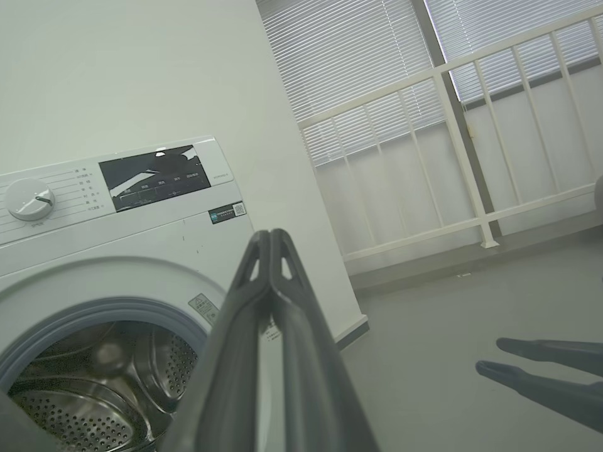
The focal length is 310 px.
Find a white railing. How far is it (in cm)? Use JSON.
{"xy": [586, 16], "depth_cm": 136.0}
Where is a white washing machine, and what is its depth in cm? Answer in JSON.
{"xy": [39, 253], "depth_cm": 40.2}
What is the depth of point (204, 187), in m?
0.524
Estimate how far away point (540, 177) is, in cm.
160.8
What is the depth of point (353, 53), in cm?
167.6
